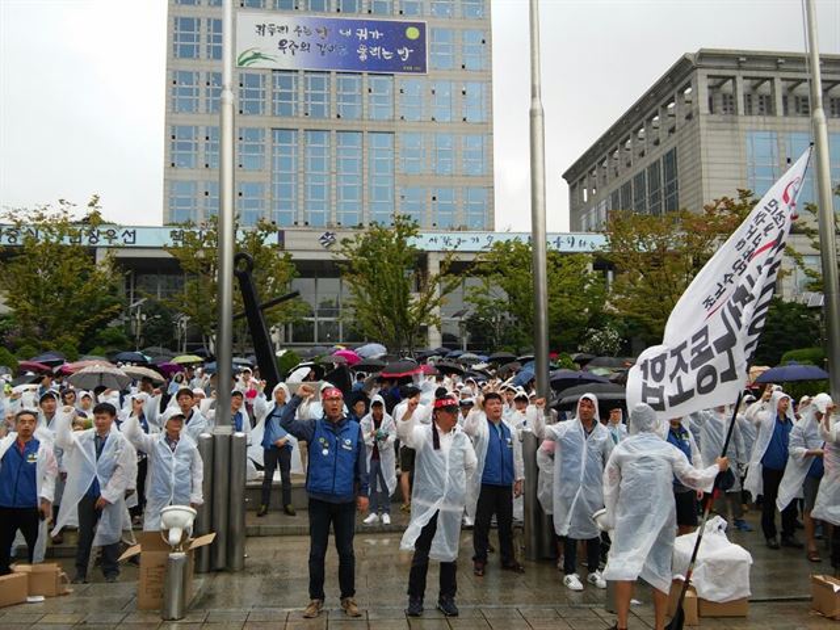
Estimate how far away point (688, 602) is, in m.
6.371
